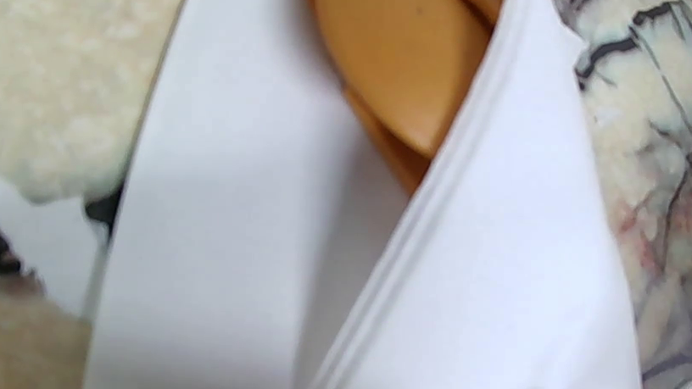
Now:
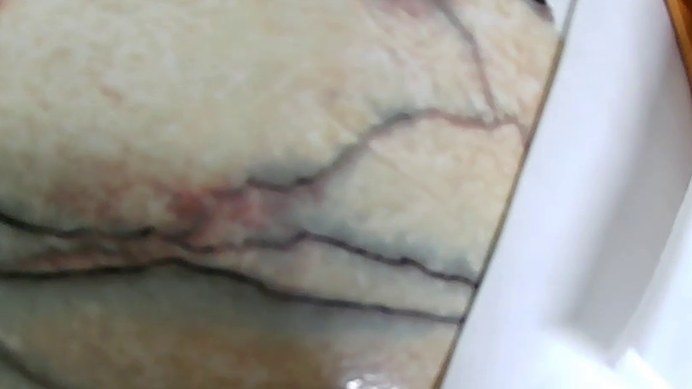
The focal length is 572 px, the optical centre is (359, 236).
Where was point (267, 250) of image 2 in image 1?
out of view
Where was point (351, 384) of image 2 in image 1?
out of view
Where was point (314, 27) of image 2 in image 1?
out of view
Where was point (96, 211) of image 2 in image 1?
out of view
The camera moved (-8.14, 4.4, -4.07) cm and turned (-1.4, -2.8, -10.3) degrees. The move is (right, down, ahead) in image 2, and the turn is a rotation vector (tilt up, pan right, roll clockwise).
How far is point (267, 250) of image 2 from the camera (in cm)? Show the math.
Match in image 1: out of view, so can't triangulate
Depth ≈ 8.6 cm
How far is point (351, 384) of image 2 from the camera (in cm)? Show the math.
Match in image 1: out of view, so can't triangulate
Depth ≈ 9.6 cm
